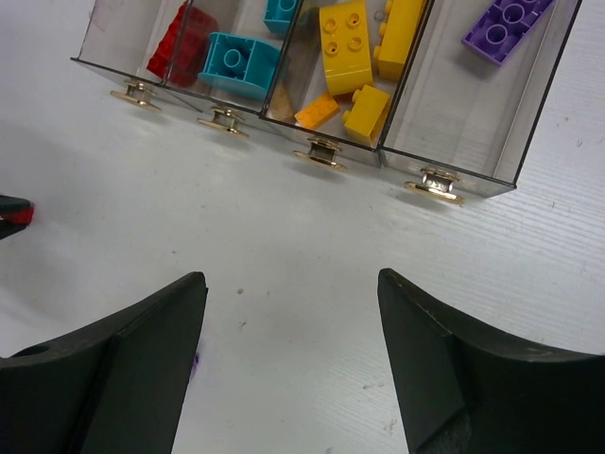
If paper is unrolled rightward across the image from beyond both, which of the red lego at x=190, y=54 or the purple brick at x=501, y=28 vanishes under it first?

the red lego

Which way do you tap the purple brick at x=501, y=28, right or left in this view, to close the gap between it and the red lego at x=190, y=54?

left

